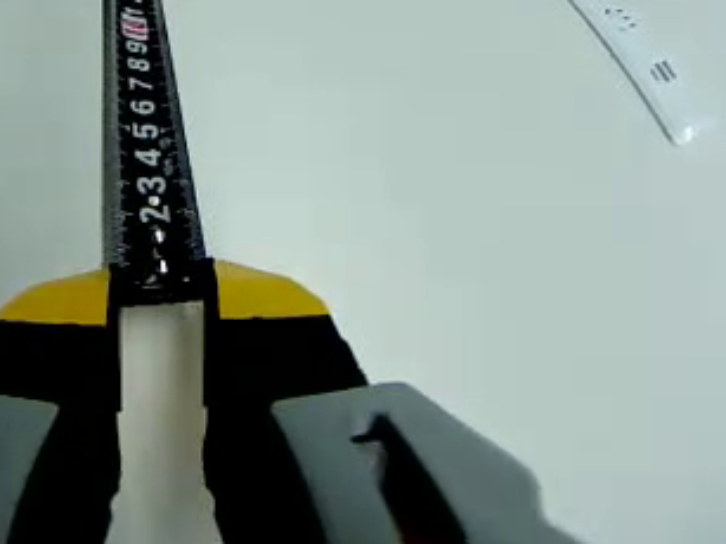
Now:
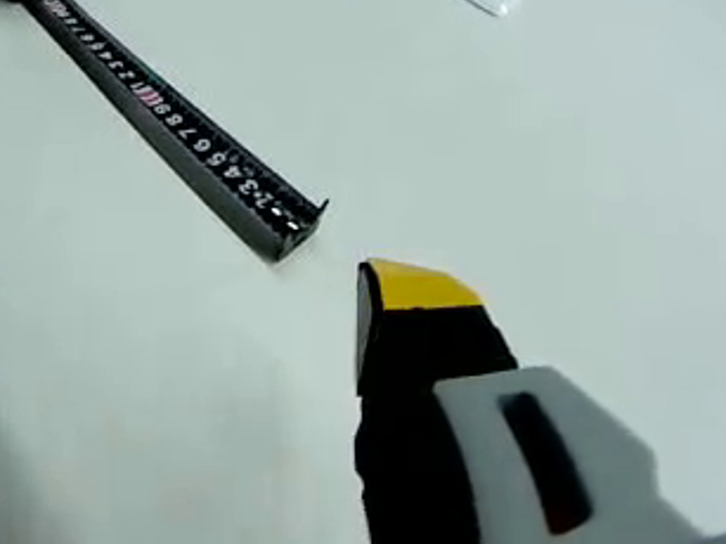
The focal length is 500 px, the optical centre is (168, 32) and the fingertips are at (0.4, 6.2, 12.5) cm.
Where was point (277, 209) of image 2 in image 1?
[161, 234]
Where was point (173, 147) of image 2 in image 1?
[111, 94]
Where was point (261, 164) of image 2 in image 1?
[187, 167]
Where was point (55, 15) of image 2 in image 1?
out of view
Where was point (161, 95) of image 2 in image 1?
[150, 34]
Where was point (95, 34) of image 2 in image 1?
out of view
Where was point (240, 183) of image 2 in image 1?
[145, 174]
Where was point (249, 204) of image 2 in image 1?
[134, 206]
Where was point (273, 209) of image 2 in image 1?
[156, 231]
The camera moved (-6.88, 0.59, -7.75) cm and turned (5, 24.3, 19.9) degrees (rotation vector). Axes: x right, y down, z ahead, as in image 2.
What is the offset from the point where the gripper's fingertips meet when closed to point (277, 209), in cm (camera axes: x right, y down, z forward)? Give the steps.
Match in image 1: (161, 234)
Lens distortion: small
With the camera's turn undone = (161, 234) rotated by (-5, -24.3, -19.9) degrees = (24, 331)
Disparity in x = 24 − 277 = -253 px
Pixels from centre = 24 − 168 = -144 px
Depth = (focal length × move right − pixels from centre × move ahead) ÷ disparity = (500 × (-6.88) − (-144) × (-7.75)) ÷ (-253) = (-3440 − 1116) ÷ (-253) = -4556 ÷ (-253) = 18.0 cm
Right of the camera ≈ 4.2 cm
Down from the camera ≈ 6.8 cm
From the fingertips = (right, down, depth) − fingertips = (4.2, 6.8, 18.0) − (0.4, 6.2, 12.5) = (3.8, 0.6, 5.5) cm
Between the fingers? no
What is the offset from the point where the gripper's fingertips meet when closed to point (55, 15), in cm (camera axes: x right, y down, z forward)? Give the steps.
Match in image 1: out of view, so can't triangulate
Estimated depth ≈ 29.6 cm
Right of the camera = (x − centre x) × depth ÷ focal length = (55 − 168) × 29.6 ÷ 500 = -6.7 cm
Down from the camera = (y − centre y) × depth ÷ focal length = (15 − 32) × 29.6 ÷ 500 = -1.0 cm
From the fingertips = (right, down, depth) − fingertips = (-6.7, -1.0, 29.6) − (0.4, 6.2, 12.5) = (-7.1, -7.2, 17.1) cm
Between the fingers? no
